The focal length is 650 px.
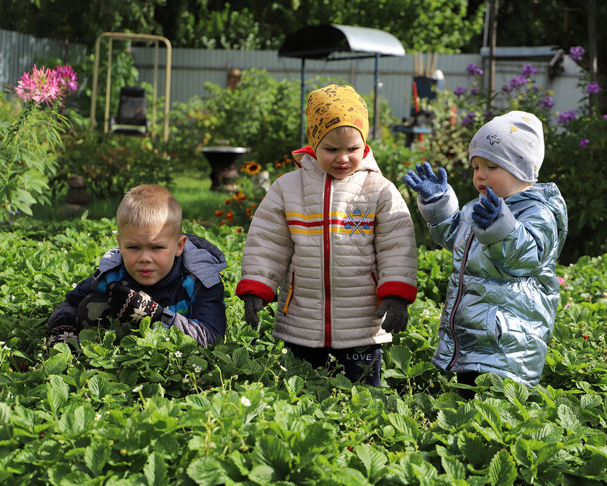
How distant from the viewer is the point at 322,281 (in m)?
2.70

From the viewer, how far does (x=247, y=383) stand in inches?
91.4

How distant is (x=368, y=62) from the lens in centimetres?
1831

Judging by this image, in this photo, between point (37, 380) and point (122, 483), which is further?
point (37, 380)

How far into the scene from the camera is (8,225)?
5.46 m

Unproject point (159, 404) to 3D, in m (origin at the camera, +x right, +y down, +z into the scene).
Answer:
(-0.42, 0.47, 1.89)

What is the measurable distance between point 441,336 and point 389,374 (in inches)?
10.4

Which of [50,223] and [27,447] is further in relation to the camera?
[50,223]

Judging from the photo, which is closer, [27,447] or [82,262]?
[27,447]

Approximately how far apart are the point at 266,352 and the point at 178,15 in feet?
71.5

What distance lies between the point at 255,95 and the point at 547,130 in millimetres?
8383

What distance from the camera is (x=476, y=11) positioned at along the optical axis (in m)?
26.5

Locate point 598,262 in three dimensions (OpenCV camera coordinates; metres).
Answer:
(2.32, 0.15, 5.11)

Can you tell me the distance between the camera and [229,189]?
10.1m

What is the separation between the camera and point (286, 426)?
1861mm

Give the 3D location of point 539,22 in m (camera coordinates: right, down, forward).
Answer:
(6.00, -5.62, 16.56)

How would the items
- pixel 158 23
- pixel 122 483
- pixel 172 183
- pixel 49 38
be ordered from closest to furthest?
pixel 122 483 → pixel 172 183 → pixel 49 38 → pixel 158 23

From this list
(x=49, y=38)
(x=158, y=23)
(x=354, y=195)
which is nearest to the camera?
(x=354, y=195)

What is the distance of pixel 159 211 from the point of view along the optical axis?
2721mm

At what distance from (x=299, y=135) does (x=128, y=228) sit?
34.1 ft

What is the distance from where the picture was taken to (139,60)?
62.7 ft

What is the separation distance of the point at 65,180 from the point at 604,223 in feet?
19.9

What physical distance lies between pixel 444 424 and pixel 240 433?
0.69 m
